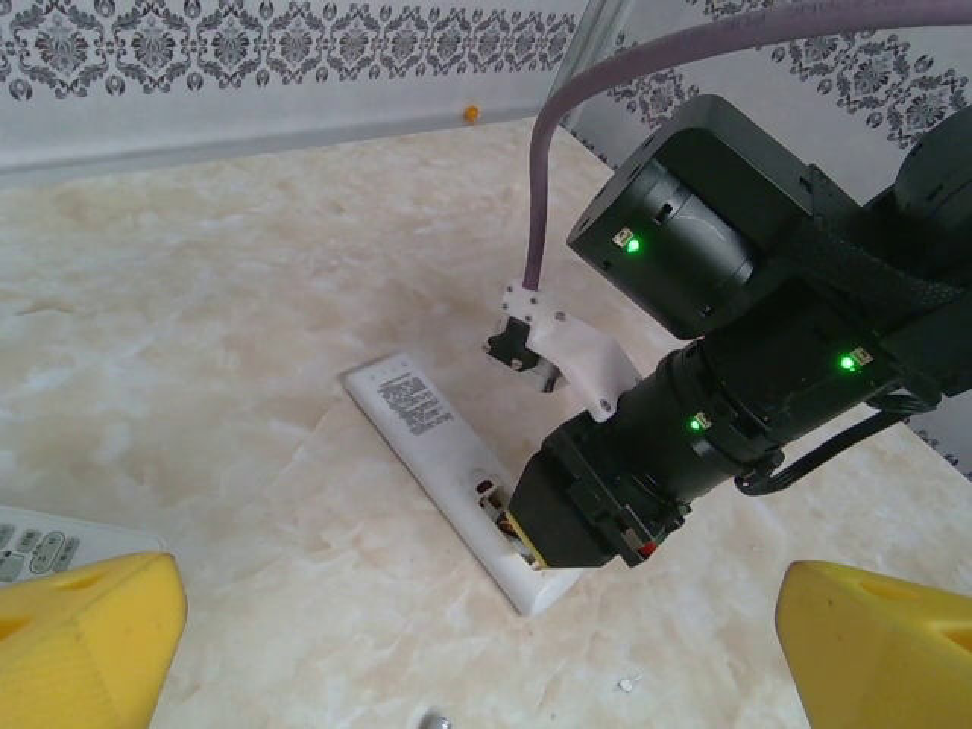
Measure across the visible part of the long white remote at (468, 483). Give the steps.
Physical size: about 18.4 cm
Edge pixels: (374, 363), (557, 598)
Size in the image = sqrt((557 - 374)^2 + (598 - 363)^2) = 298 px
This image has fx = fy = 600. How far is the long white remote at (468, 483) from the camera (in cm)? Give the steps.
Distance = focal length * physical size / size in the image = 600 * 18.4 / 298 = 37.0 cm
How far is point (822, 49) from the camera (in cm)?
58.8
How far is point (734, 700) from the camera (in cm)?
34.1
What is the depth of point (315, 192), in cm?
50.6
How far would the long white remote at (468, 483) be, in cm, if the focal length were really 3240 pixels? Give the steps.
Distance = focal length * physical size / size in the image = 3240 * 18.4 / 298 = 200.1 cm
